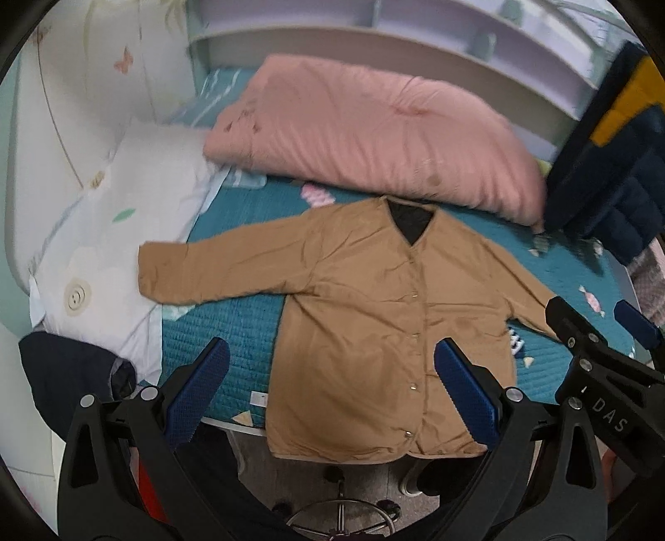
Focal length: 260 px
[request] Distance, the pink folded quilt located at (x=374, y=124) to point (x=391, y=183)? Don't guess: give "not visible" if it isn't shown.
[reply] 14.8 cm.
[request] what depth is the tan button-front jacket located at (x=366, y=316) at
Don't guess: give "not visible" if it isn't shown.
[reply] 42.7 cm.
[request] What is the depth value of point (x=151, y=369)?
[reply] 34.9 cm.
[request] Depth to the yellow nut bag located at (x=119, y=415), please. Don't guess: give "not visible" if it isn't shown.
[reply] not visible
